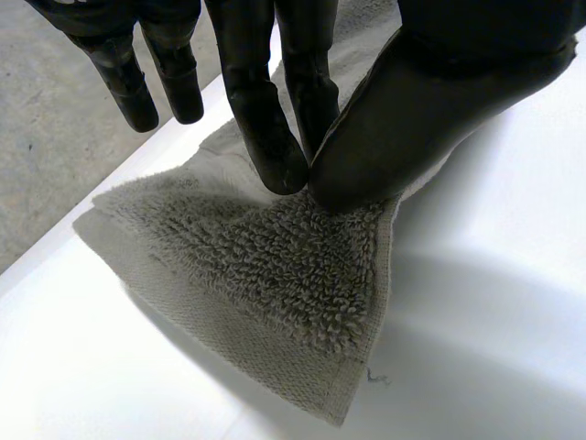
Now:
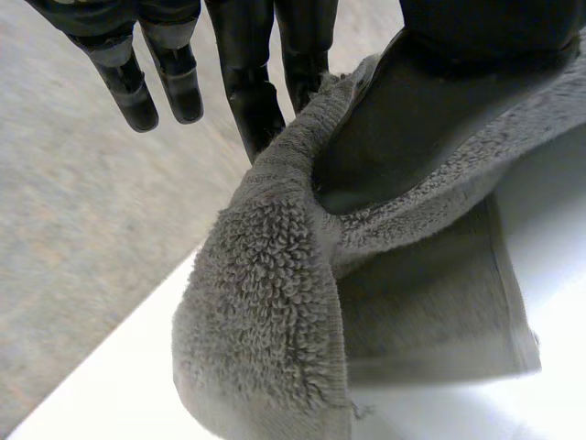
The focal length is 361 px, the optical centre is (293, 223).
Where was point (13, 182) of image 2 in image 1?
out of view
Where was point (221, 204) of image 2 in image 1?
hidden
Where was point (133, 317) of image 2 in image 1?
[40, 243]
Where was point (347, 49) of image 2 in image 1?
out of view
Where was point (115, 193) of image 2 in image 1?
[7, 106]
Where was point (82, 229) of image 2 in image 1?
out of view
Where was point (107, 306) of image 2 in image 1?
[9, 232]
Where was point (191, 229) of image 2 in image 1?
[104, 152]
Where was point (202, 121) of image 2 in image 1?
hidden
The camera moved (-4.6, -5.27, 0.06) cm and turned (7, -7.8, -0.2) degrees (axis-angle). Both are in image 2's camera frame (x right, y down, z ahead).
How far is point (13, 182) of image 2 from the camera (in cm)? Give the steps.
Same point in image 1: out of view, so can't triangulate
Estimated depth ≈ 49.1 cm
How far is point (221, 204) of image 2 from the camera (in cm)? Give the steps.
Same point in image 1: hidden, so can't triangulate
Estimated depth ≈ 64.8 cm
